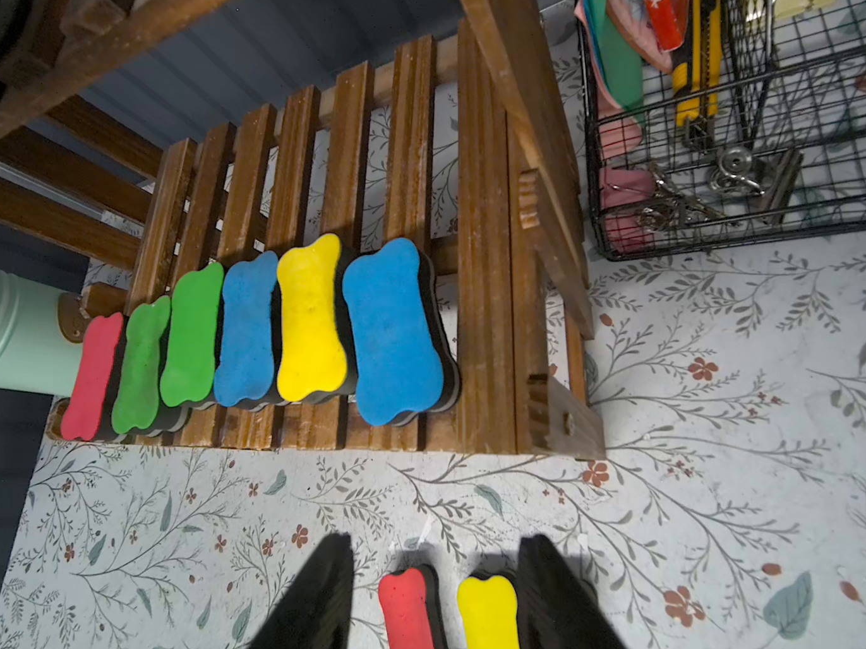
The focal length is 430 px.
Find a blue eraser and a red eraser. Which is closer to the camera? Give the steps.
Blue eraser: at (244, 382), depth ~ 20.4 cm
Red eraser: at (84, 425), depth ~ 24.7 cm
Depths: 20.4 < 24.7
Closer: blue eraser
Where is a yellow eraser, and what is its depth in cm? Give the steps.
Position in the image: (316, 330)
Opposite edges: (306, 246), (317, 392)
Span in the image = sqrt((317 - 306)**2 + (392 - 246)**2) = 146 px
Actual span ~ 6.8 cm
Depth = focal length * actual span / span in the image = 430 * 6.8 / 146 = 20.0 cm
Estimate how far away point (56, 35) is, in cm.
14.9
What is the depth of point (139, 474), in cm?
47.0
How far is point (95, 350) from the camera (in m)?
0.263
